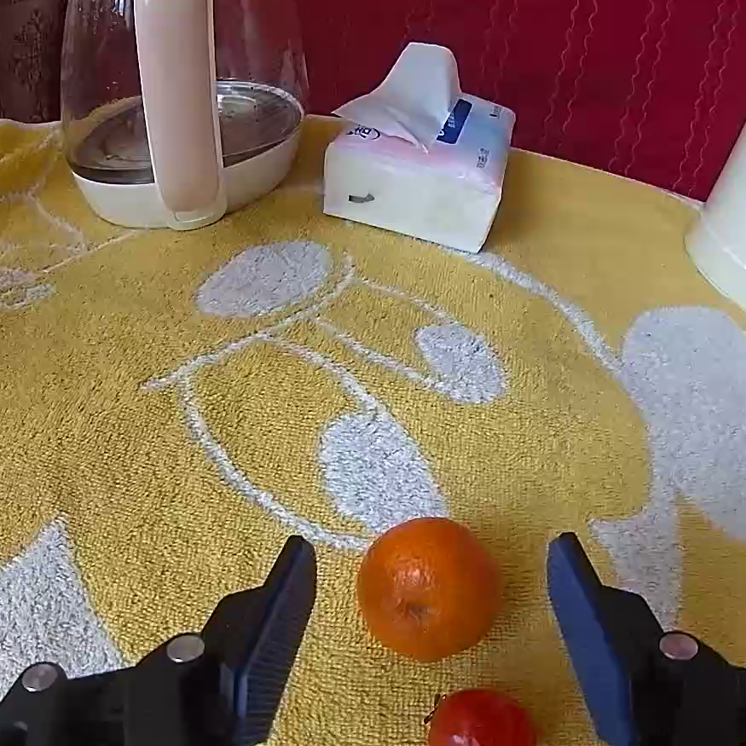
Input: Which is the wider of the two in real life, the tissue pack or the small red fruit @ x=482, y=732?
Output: the tissue pack
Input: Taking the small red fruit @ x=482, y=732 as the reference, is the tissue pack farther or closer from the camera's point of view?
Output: farther
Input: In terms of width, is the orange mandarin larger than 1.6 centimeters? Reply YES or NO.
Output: YES
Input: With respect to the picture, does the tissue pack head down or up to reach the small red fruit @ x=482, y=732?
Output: down
